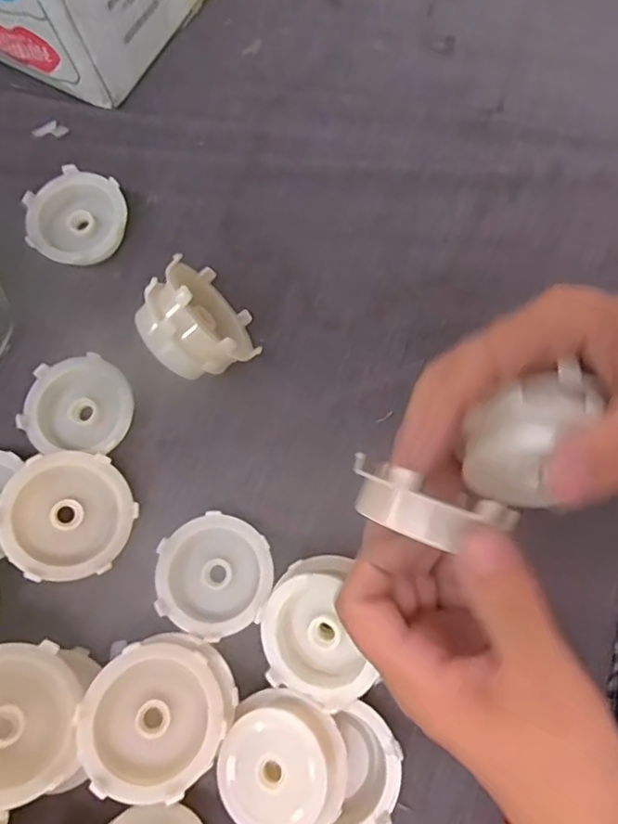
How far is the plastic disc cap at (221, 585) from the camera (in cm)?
26.6
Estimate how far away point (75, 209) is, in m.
0.31
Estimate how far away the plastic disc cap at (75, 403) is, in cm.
28.9
